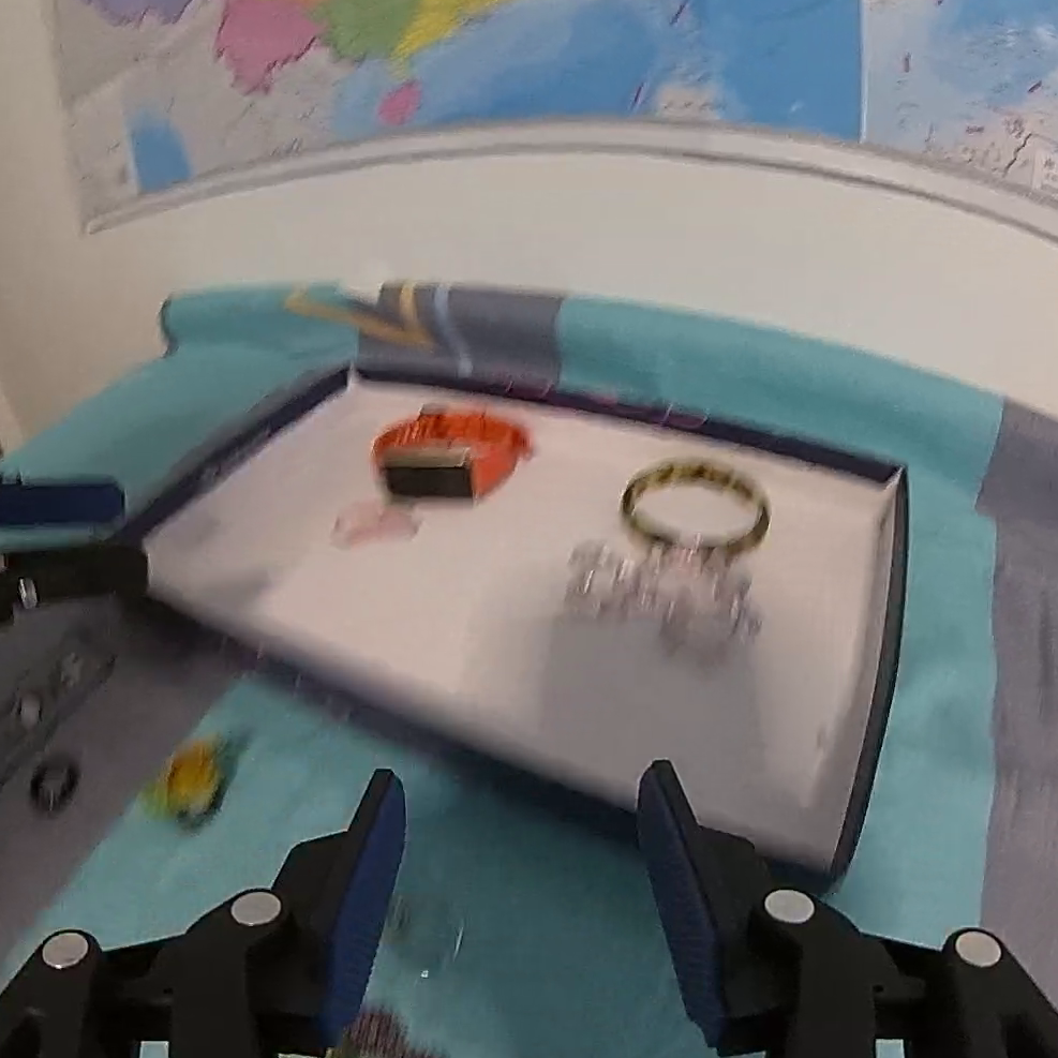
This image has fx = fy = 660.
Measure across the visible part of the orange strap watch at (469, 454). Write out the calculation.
Physical span ≈ 7.3 cm
Opposite edges: (372, 454), (529, 454)
Apparent span = 529 − 372 = 157 px
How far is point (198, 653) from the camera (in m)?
0.236
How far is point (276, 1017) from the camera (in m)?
0.062
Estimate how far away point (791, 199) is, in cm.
26.1
